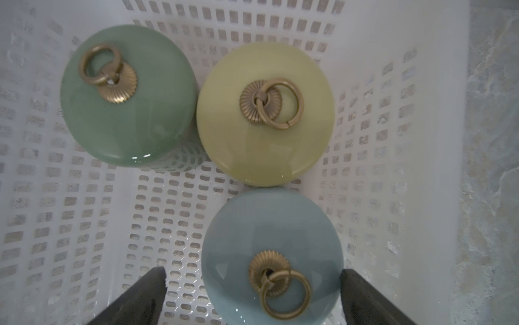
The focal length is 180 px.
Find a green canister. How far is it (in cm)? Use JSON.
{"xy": [128, 94], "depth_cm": 10.0}
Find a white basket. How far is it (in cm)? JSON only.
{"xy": [96, 221], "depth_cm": 17.4}
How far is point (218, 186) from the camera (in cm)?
19.7
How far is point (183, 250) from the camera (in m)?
0.193
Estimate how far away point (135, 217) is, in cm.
19.7
